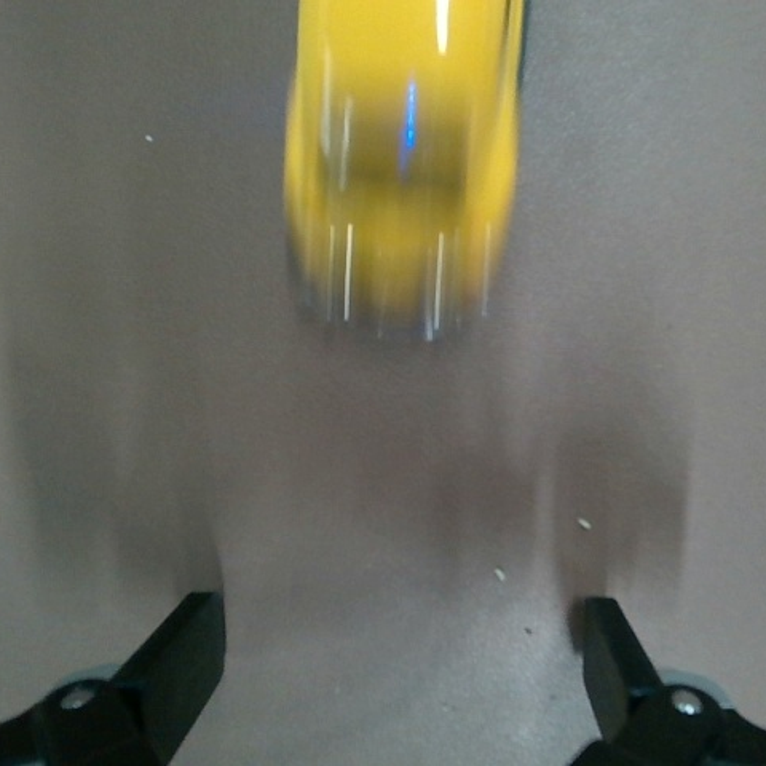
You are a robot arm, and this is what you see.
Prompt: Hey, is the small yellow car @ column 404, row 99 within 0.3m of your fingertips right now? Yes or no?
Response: yes

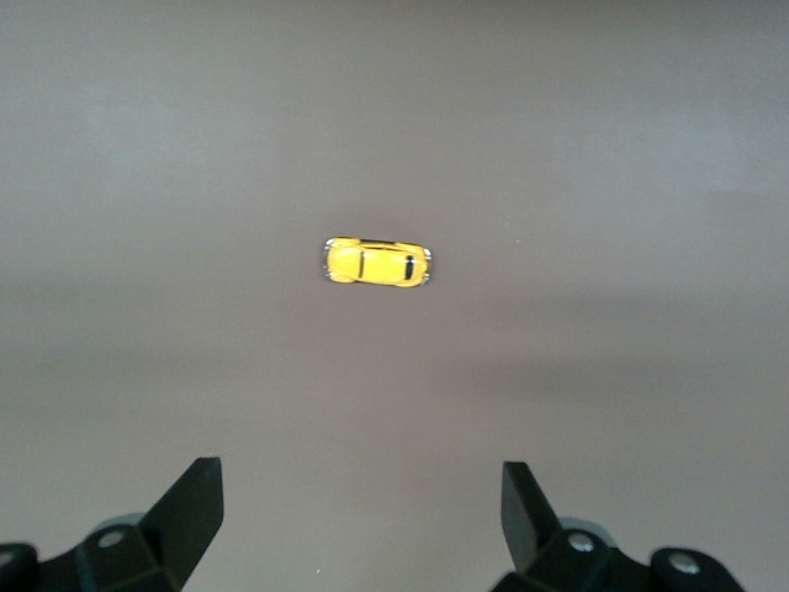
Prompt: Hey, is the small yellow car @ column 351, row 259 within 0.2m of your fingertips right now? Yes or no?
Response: no

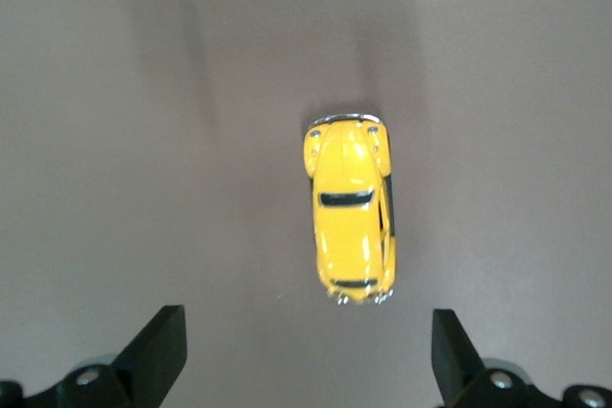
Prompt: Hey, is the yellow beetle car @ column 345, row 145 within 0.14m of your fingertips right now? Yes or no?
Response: yes

